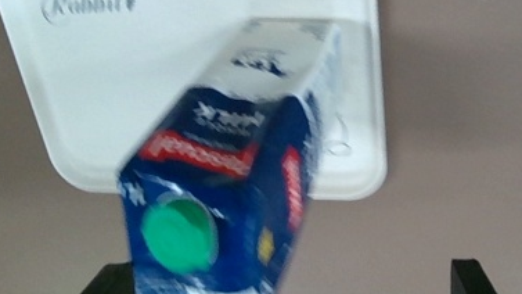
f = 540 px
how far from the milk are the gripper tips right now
~2.7 inches
